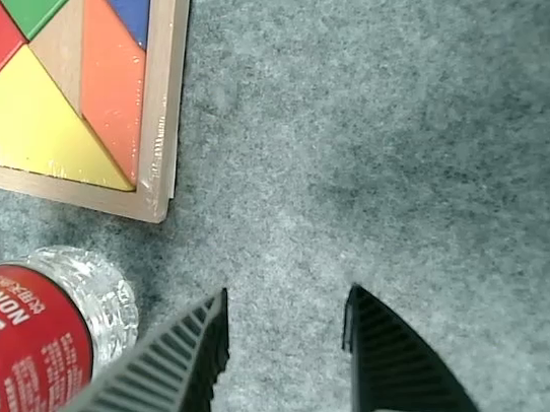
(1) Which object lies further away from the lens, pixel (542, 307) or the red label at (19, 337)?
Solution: That would be pixel (542, 307).
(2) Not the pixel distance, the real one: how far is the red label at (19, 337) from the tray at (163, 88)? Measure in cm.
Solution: About 8.8 cm, straight-line.
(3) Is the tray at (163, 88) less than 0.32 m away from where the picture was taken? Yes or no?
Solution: Yes.
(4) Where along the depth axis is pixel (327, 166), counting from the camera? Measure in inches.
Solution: It's about 6.2 in away.
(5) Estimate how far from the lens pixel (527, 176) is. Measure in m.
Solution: About 0.143 m from the camera.
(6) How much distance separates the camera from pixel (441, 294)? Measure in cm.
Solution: 15.6 cm.
